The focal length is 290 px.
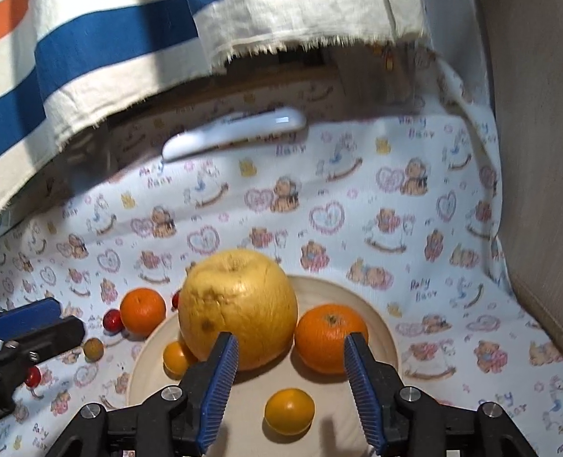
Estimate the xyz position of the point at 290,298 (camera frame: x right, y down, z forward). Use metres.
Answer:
(0.006, 0.047, 0.189)

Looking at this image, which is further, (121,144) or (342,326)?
(121,144)

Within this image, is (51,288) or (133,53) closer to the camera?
(133,53)

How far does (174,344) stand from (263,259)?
3.75 inches

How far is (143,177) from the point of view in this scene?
26.4 cm

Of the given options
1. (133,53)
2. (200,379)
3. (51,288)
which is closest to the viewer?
(200,379)

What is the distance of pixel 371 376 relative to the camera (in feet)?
0.262

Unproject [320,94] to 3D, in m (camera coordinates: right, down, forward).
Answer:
(0.049, -0.175, 0.339)

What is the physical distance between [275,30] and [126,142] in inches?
11.57

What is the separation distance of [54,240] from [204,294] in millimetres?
271

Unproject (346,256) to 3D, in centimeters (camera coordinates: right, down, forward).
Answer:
(6.6, 2.8, 28.6)

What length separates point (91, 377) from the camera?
206 mm

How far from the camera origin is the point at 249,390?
0.174 m

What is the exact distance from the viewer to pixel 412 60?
233 millimetres

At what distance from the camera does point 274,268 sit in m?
0.194

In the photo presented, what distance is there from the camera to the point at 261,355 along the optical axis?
17.1cm

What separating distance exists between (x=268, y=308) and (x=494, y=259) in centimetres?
25.3

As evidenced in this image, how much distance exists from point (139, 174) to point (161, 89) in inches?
3.61

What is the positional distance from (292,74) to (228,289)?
1.029ft

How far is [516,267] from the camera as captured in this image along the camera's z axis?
225mm

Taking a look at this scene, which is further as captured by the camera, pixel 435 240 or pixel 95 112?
pixel 435 240

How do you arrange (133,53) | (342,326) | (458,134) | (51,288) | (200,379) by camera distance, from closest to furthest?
(200,379)
(342,326)
(133,53)
(458,134)
(51,288)

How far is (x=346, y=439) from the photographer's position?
0.416 feet
